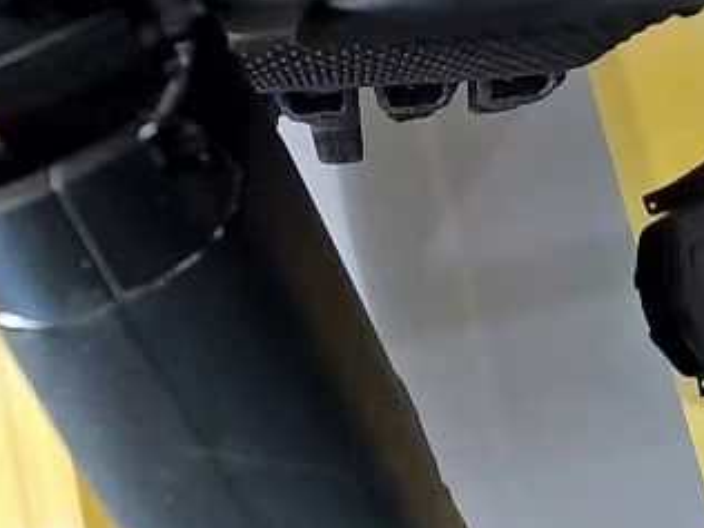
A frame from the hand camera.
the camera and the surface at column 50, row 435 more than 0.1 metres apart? Yes
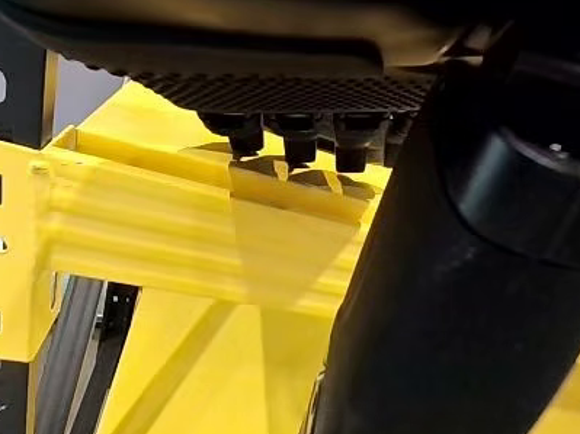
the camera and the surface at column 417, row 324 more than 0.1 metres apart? No
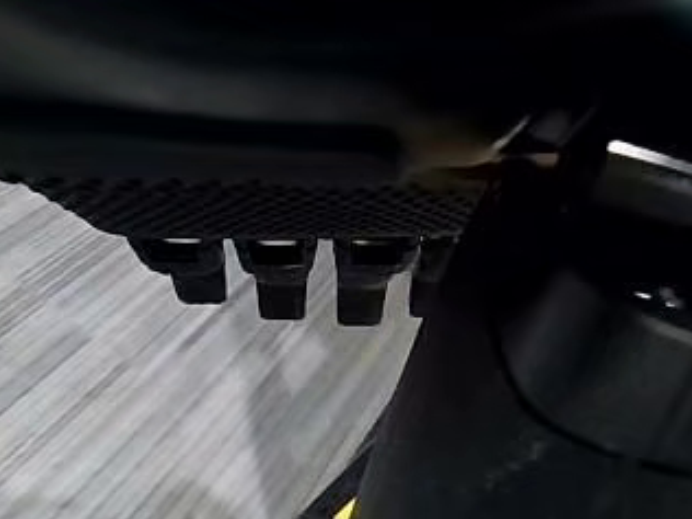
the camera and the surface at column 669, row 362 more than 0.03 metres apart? Yes
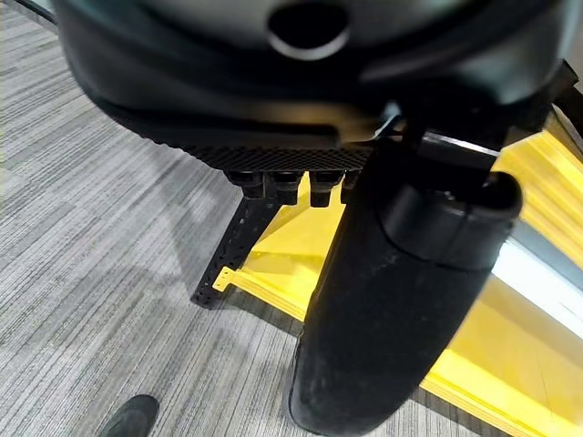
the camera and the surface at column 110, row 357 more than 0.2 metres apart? Yes
